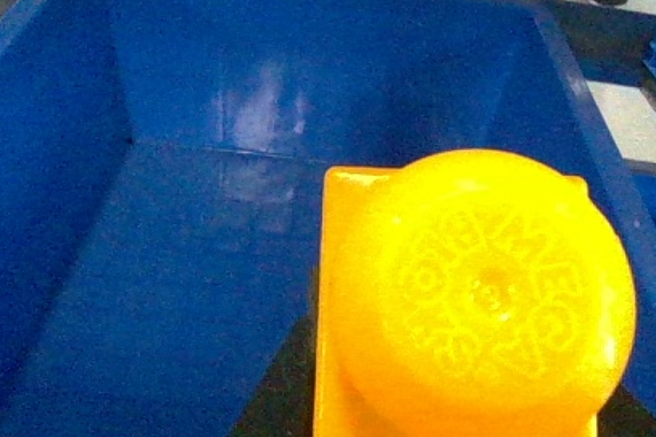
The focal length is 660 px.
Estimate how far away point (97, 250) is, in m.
0.477
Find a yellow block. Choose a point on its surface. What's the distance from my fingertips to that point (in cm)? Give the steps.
Where the fingertips would meet: at (420, 342), depth ≈ 10.0 cm
Yellow block: at (471, 328), depth ≈ 6.3 cm
Ahead = object depth - fingertip depth = 6.3 - 10.0 = -3.7 cm
Right of the fingertips ≈ 0.2 cm
Down from the fingertips ≈ -1.0 cm
Total distance = sqrt(ahead^2 + right^2 + down^2) = sqrt((-3.7)^2 + 0.2^2 + (-1.0)^2) = 3.8 cm
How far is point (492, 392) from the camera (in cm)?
6.3
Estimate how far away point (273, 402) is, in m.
0.070
